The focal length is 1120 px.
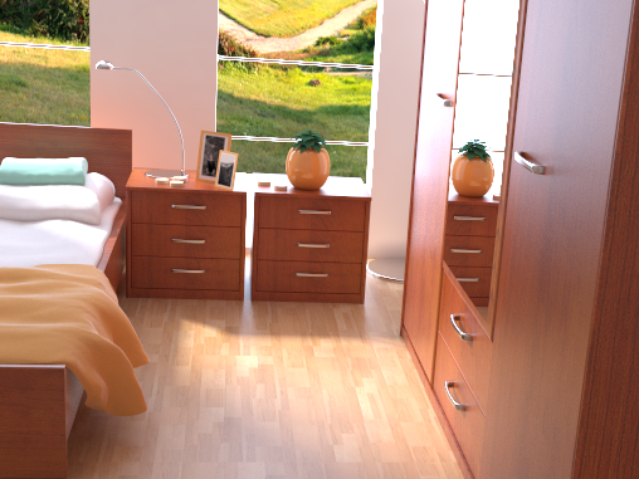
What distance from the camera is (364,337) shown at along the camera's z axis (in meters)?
3.96

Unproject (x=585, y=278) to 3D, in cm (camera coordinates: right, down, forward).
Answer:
(48, 7, 197)

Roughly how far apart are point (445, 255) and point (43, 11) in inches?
166

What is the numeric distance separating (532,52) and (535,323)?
0.59 metres

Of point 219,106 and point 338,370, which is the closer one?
point 338,370

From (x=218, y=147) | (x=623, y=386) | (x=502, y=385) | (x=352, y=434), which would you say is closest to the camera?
(x=623, y=386)

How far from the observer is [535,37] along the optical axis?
7.79ft

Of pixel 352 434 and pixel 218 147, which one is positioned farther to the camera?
pixel 218 147

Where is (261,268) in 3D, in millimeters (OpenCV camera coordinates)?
(-220, 112, 4294)

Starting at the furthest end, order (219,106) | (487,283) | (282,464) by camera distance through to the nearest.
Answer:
(219,106) > (282,464) > (487,283)

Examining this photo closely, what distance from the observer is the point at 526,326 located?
7.70 feet

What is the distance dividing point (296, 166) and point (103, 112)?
101cm

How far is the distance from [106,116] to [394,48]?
1.24 m

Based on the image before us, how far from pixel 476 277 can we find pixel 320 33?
4.11 metres

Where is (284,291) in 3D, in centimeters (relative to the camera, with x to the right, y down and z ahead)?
(-13, 20, 432)

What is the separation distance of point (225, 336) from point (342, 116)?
3.12m

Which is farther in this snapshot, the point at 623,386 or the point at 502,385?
the point at 502,385

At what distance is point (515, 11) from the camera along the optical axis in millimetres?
2535

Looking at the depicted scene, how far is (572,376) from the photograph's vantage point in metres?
2.02

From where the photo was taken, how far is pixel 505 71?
8.55 ft

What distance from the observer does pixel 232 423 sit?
319cm

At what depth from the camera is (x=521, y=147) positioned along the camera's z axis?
8.04 ft

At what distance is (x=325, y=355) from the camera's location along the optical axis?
377cm
